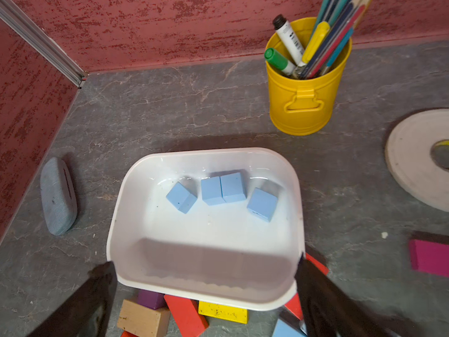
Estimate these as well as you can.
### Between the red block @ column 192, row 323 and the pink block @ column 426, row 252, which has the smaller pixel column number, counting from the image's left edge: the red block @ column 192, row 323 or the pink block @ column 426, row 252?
The red block.

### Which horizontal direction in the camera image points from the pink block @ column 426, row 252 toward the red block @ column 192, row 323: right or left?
Left.

